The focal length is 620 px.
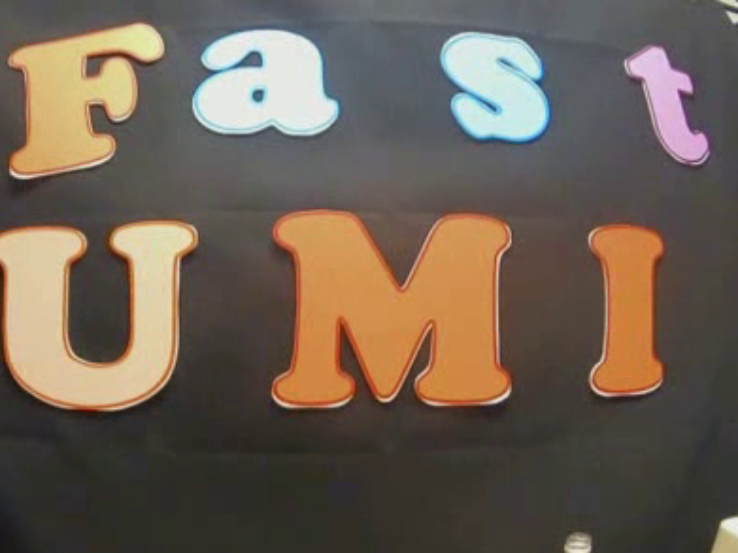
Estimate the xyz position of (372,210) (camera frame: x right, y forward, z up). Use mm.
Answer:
(8, 816, 100)

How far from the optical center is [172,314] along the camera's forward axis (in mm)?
760

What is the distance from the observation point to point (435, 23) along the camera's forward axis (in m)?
0.918

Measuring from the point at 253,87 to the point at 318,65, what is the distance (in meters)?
0.108

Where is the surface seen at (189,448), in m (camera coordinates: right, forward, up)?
(-0.223, 0.725, -0.253)

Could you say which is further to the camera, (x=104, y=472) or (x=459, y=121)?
(x=459, y=121)

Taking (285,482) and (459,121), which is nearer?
(285,482)

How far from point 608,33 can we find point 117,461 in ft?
3.816

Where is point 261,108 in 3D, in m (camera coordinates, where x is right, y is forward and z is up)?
(-0.143, 0.847, 0.279)

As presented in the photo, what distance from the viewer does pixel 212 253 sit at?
779 mm

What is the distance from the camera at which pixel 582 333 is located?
832 mm

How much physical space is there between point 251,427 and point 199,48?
2.120 ft

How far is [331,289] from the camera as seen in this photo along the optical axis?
2.546 feet

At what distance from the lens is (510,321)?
2.660 feet

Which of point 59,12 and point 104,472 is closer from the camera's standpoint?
point 104,472

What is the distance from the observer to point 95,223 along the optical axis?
779 millimetres

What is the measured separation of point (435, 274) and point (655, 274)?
37.8 cm

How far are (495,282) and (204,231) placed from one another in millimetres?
398

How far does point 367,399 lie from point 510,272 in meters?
0.277

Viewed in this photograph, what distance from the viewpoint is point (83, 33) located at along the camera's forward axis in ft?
2.764

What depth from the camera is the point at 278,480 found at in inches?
28.73
